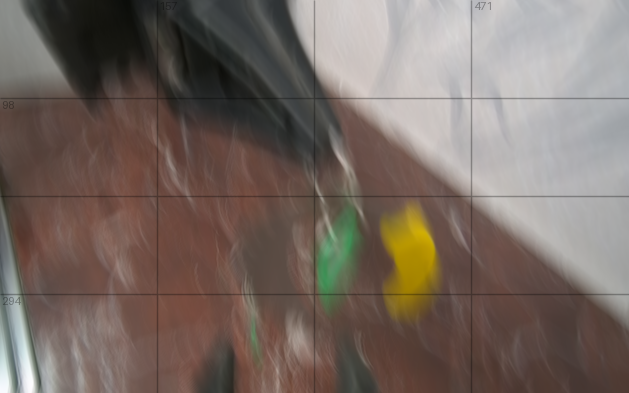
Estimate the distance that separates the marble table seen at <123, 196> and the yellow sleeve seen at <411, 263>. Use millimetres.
467
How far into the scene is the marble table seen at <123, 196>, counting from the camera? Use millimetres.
450
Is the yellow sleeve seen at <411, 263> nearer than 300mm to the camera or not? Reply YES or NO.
YES
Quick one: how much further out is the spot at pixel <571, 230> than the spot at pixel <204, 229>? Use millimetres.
136
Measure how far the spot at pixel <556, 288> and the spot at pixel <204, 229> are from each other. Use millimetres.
574
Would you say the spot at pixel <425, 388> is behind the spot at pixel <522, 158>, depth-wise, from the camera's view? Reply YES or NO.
NO
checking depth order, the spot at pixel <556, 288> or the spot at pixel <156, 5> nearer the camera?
spot at pixel <156, 5>
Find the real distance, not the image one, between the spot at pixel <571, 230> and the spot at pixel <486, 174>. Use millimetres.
156
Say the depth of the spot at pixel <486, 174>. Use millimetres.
655
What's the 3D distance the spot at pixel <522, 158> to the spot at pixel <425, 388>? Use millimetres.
426
